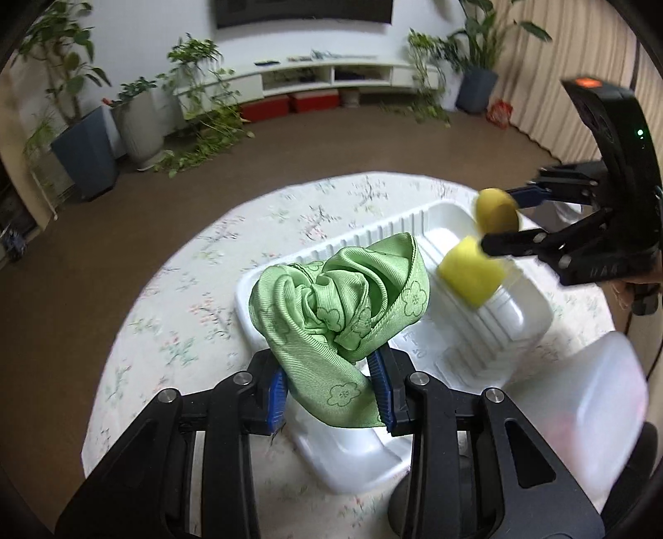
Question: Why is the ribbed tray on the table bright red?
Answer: The ribbed tray on the table is white, not red.

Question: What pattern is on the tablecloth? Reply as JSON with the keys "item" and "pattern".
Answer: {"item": "tablecloth", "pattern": "floral"}

Question: Relative to the crumpled green cloth at (x=344, y=307), how far back does the yellow block sponge at (x=470, y=272) sit in centimeters? Leave out the unit.
Answer: 13.0

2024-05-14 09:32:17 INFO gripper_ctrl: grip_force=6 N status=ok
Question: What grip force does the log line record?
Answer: The log line records a grip force of 6 N.

Question: Range to the floral cloth at (x=187, y=307) in centimeters? Leave out the unit.
Answer: 22.3

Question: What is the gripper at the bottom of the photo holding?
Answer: A crumpled green cloth

